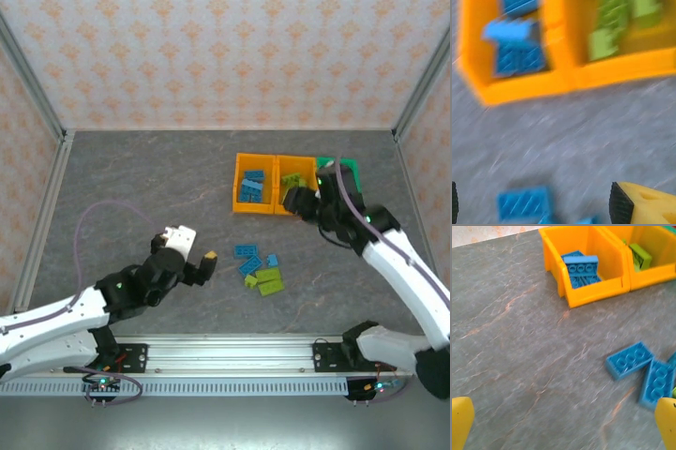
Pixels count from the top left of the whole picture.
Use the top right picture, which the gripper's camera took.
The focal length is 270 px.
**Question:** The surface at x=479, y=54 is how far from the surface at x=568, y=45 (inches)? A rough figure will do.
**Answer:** 5 in

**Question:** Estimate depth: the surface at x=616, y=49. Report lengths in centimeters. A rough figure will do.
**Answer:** 29 cm

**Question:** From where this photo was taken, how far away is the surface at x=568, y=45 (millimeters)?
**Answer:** 265 mm

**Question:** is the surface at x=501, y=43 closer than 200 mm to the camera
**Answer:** no

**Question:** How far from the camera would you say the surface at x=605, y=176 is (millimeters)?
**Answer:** 305 mm

